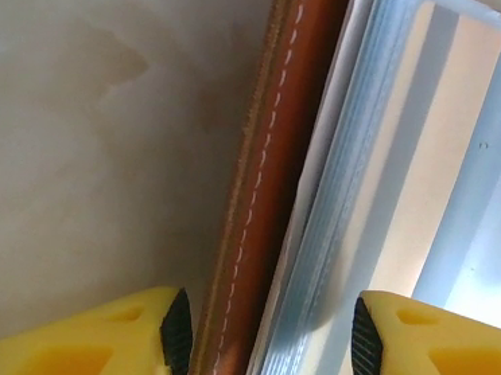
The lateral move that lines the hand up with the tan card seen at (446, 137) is 36 mm to the right.
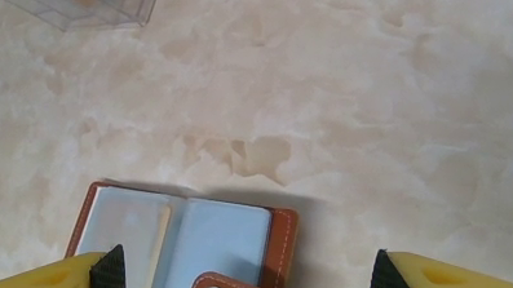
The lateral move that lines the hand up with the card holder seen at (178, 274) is 34 mm to the left.
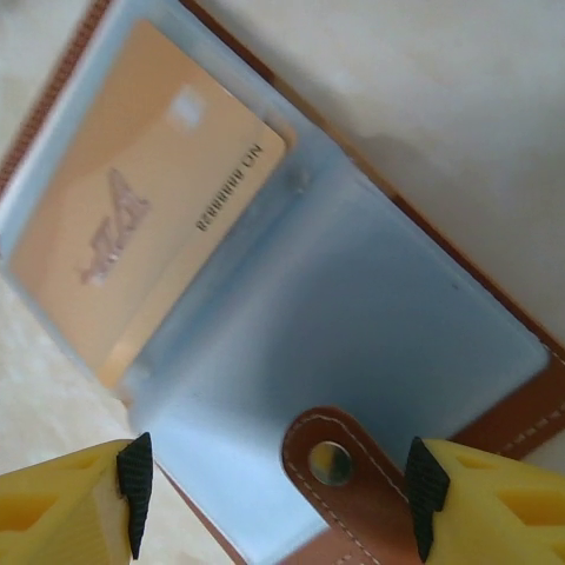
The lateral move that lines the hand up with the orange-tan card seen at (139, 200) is 35 mm to the left.
